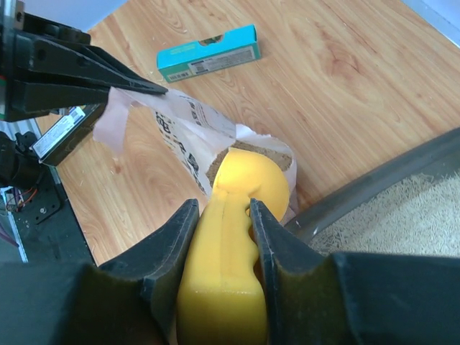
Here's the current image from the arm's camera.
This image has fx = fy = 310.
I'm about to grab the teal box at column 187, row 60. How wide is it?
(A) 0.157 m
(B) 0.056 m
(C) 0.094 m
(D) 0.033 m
(B) 0.056 m
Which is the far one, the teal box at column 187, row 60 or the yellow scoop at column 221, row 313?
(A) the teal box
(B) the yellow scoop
(A) the teal box
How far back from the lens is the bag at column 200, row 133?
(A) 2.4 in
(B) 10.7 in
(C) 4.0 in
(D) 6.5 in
(B) 10.7 in
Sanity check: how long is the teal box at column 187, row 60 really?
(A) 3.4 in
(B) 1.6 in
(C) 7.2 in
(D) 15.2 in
(C) 7.2 in
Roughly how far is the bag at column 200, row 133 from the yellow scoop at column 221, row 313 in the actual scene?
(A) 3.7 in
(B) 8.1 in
(B) 8.1 in
